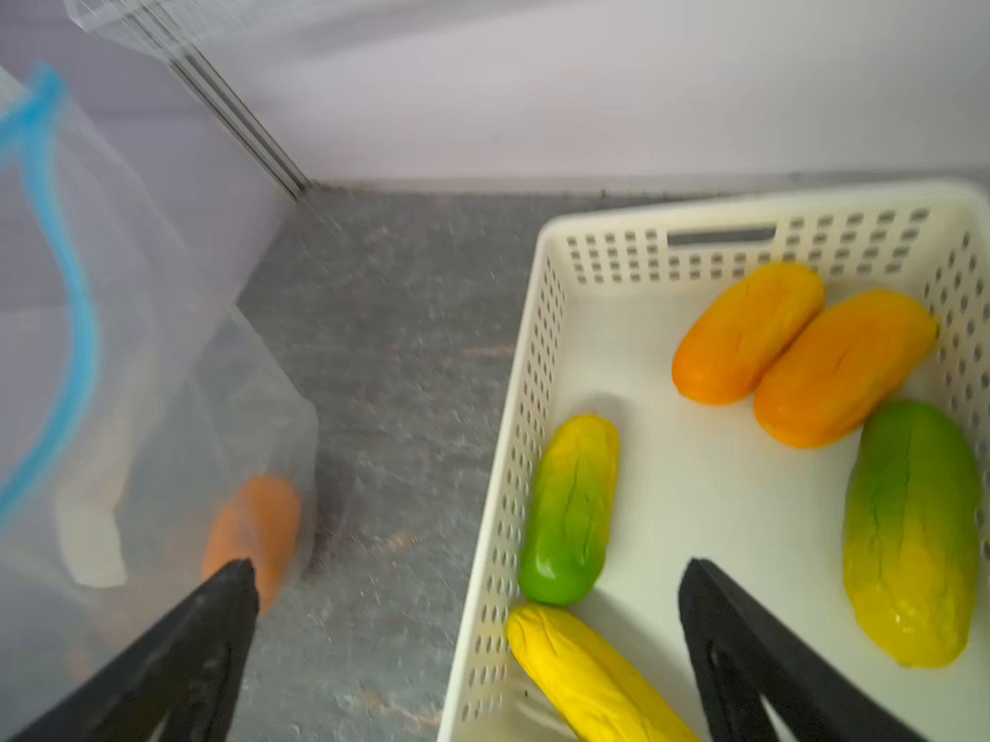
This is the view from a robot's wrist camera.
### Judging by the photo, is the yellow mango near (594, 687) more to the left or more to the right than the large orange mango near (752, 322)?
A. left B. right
A

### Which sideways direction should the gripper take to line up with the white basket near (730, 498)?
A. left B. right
B

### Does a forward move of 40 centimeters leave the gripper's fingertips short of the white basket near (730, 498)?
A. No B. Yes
A

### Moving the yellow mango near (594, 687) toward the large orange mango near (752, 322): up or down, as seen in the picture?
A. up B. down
A

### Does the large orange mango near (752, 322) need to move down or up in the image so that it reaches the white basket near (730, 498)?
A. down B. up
A

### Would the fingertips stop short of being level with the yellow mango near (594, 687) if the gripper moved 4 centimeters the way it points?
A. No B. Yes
B

